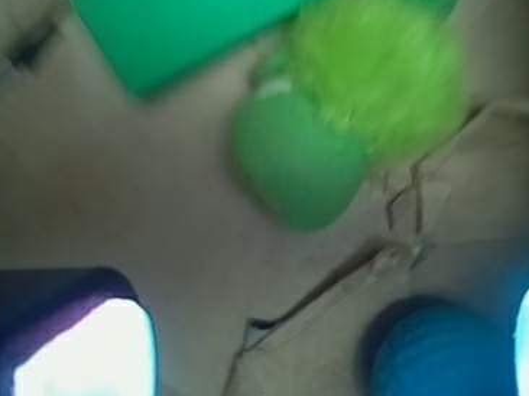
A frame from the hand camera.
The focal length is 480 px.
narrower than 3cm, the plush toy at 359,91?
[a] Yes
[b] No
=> [b]
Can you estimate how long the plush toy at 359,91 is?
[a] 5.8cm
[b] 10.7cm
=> [a]
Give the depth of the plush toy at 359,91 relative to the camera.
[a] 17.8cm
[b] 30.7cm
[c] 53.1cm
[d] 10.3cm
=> [d]
